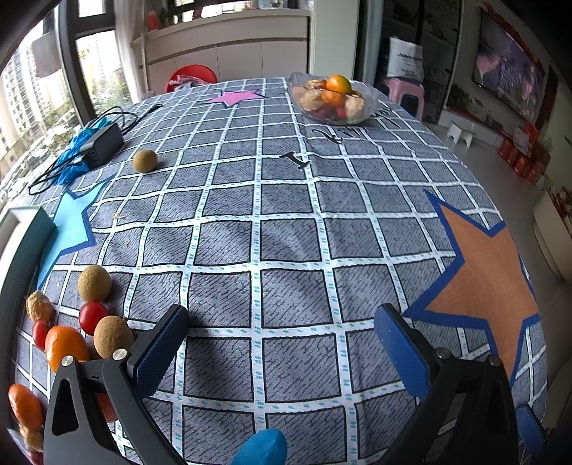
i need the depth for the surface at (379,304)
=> 11 cm
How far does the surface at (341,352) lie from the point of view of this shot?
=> 10 cm
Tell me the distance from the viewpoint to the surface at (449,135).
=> 151 cm
